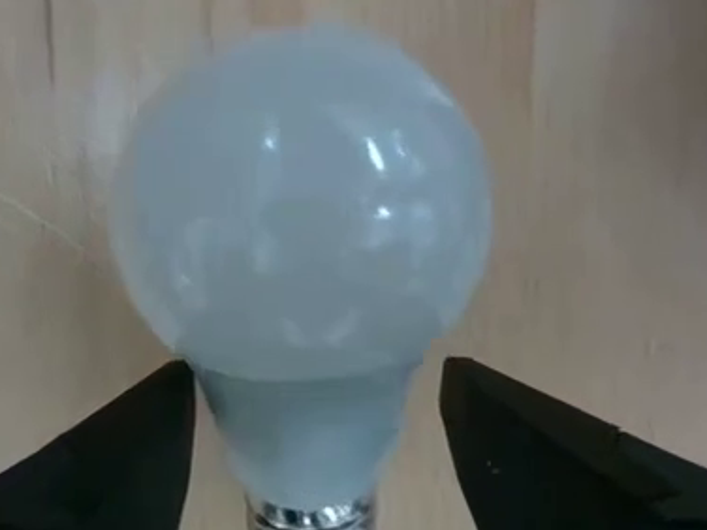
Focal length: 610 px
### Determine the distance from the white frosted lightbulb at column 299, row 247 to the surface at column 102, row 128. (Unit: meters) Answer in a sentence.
They're about 0.060 m apart.

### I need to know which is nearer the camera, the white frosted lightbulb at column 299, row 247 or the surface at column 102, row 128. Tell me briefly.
The white frosted lightbulb at column 299, row 247, it seems.

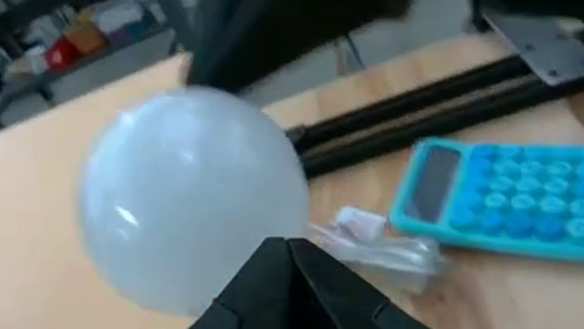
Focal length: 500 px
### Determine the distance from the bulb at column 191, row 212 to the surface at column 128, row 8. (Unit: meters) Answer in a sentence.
They're about 2.457 m apart.

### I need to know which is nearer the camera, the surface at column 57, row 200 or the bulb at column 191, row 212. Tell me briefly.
The bulb at column 191, row 212, it seems.

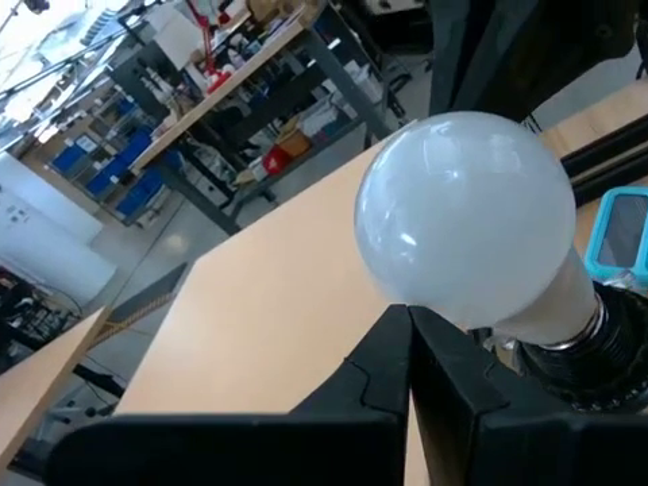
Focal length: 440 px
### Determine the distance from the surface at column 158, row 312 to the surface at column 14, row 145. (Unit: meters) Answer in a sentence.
They're about 3.337 m apart.

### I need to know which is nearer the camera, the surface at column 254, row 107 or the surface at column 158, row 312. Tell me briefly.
The surface at column 254, row 107, it seems.

